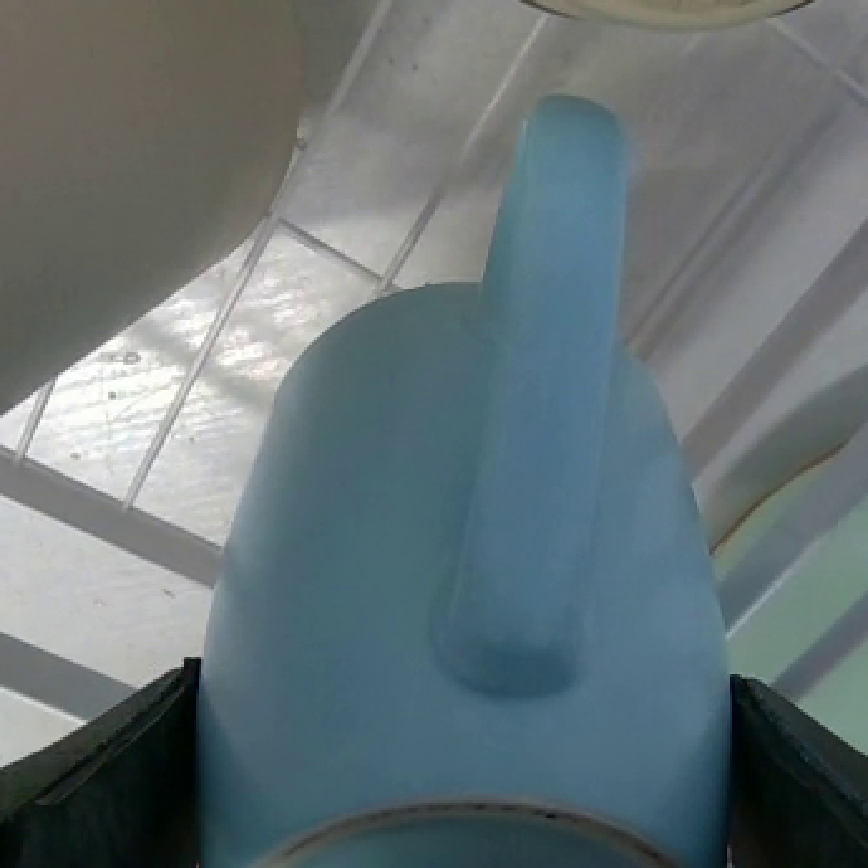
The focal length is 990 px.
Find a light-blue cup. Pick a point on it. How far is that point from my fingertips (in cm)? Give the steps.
Where the fingertips would meet: at (472, 694), depth ≈ 14.9 cm
Light-blue cup: at (461, 715), depth ≈ 10.0 cm
Forward = object depth - fingertip depth = 10.0 - 14.9 = -4.9 cm
Right of the fingertips ≈ 0.1 cm
Down from the fingertips ≈ -0.4 cm
Distance = √(forward² + right² + down²) = √((-4.9)² + 0.1² + (-0.4)²) = 4.9 cm
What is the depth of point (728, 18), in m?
0.11
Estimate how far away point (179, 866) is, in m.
0.12
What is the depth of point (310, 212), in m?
0.25
